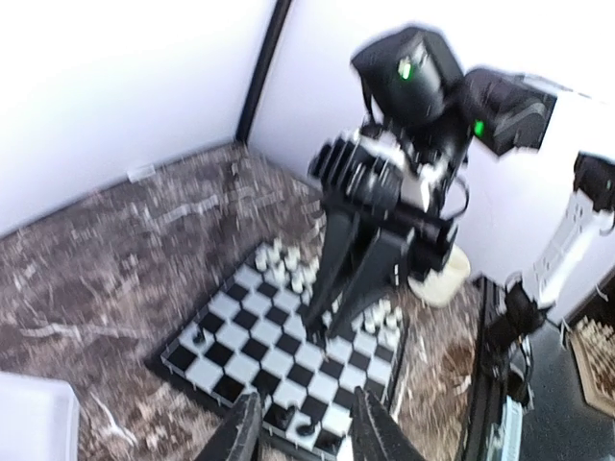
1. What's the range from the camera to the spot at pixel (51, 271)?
approx. 36.3 centimeters
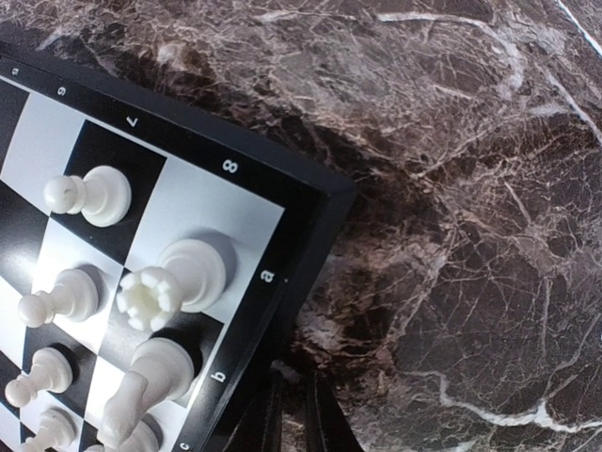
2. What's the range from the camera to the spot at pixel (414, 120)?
approx. 9.0 centimeters
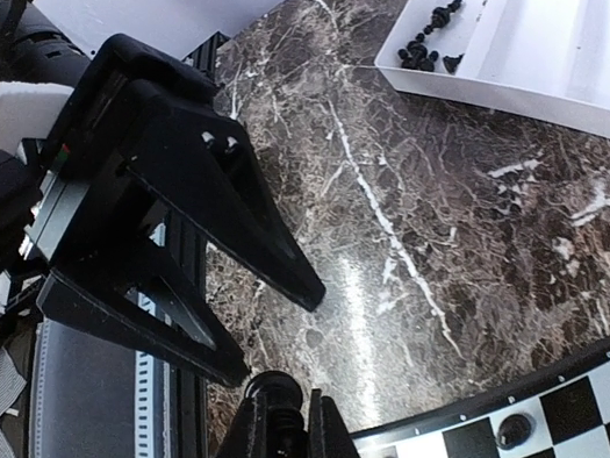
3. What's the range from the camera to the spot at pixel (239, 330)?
approx. 36.4 centimeters
